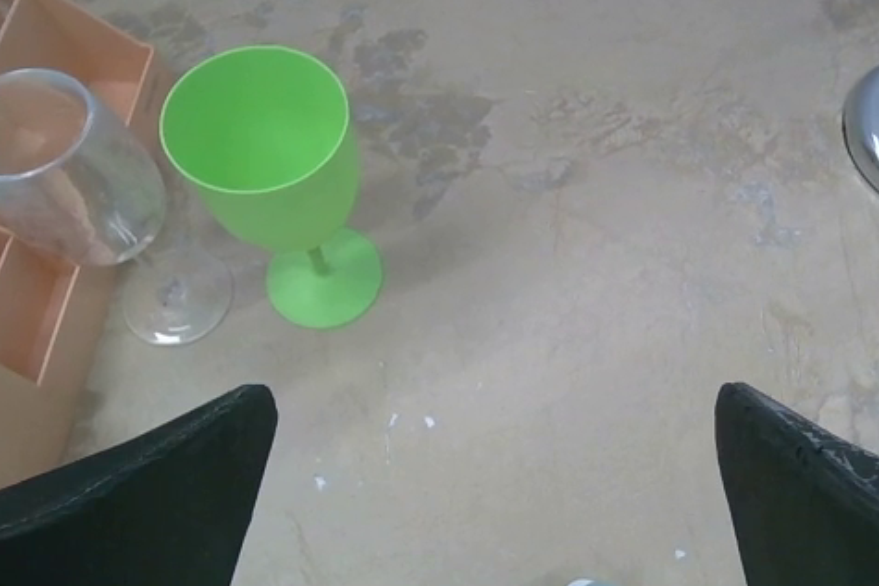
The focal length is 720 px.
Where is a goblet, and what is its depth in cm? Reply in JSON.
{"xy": [76, 189], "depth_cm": 30.3}
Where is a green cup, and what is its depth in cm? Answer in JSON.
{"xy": [258, 134], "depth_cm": 37.2}
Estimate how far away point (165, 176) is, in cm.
49.4
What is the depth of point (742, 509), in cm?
13.0
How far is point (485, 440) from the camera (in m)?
0.432
